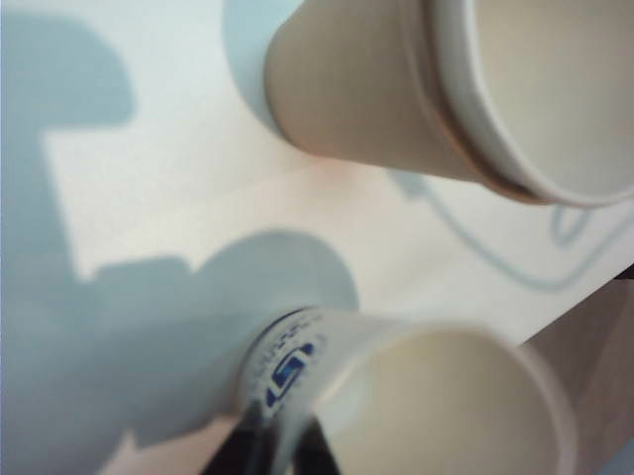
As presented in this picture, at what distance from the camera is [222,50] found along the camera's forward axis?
148 millimetres

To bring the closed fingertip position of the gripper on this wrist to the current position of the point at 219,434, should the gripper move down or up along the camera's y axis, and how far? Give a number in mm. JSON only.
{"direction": "down", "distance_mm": 35}

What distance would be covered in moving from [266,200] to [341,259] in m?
0.041

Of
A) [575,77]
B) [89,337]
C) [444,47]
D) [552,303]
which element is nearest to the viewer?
[444,47]

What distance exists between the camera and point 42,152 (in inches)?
5.06

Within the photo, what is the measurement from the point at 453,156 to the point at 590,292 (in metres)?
0.239

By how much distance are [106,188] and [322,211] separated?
7.6 cm

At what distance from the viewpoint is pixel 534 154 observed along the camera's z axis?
11.3 centimetres

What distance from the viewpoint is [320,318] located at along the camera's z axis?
16.1 centimetres

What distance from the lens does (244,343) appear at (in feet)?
0.550

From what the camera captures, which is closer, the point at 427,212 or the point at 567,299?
the point at 427,212

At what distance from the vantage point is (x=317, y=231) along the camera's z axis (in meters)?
0.176

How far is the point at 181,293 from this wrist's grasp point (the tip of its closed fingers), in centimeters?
7.3

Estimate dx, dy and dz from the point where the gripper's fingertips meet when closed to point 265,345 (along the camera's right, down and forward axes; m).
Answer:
(-0.011, -0.001, 0.059)

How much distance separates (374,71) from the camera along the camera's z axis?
0.287 ft

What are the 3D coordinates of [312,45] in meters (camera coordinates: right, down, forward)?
(-0.003, -0.049, 0.114)

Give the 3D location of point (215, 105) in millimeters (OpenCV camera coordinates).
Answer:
(-37, -44, 150)

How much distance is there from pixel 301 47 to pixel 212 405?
0.126 meters

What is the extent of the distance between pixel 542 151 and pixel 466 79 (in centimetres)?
5.6

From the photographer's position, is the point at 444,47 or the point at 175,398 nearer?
the point at 444,47

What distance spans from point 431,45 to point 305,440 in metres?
0.071

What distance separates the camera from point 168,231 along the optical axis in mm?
148

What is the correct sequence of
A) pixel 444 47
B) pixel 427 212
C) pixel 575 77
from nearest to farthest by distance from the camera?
pixel 444 47 → pixel 575 77 → pixel 427 212

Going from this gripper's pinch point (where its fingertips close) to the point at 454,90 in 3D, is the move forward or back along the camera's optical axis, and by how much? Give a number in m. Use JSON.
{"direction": "back", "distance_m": 0.025}

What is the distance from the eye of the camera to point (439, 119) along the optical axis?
7.7cm

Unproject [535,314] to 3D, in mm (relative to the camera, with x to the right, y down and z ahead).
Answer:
(116, 42, 251)
